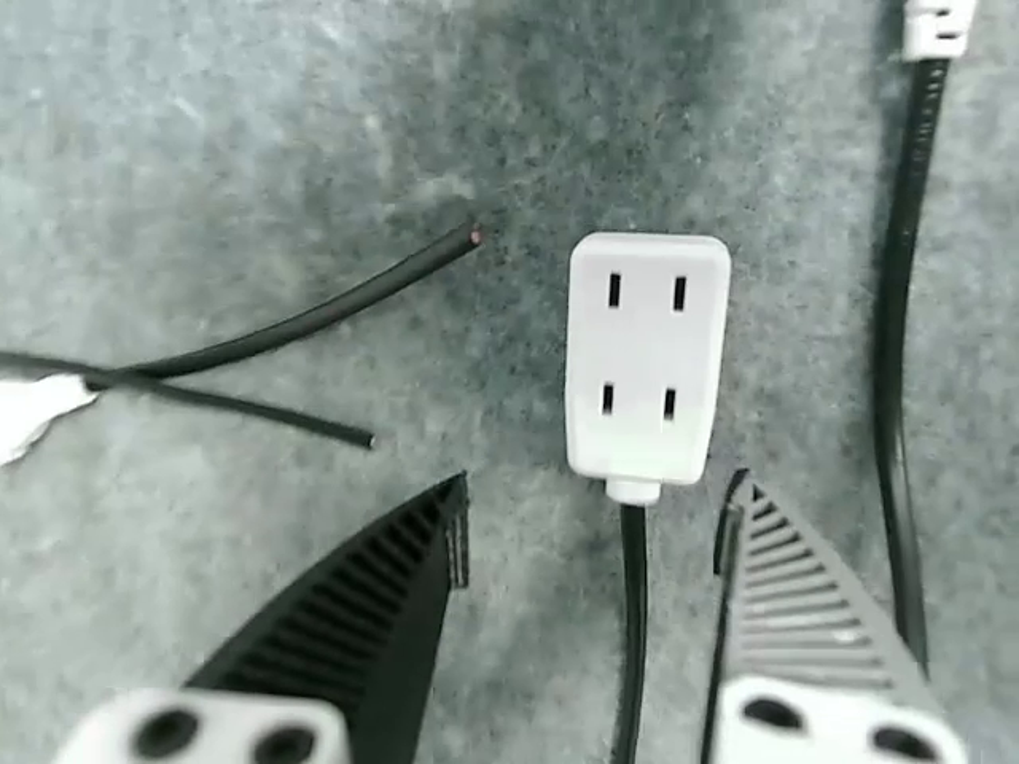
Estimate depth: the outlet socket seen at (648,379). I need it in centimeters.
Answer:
Approximately 13.8 cm.
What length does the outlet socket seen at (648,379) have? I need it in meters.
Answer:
Approximately 0.048 m.
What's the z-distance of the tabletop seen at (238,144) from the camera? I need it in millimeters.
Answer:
Approximately 167 mm.
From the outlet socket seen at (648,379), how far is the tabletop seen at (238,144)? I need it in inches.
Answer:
Approximately 4.3 in.
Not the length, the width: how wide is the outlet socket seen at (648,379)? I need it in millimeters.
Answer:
Approximately 30 mm.
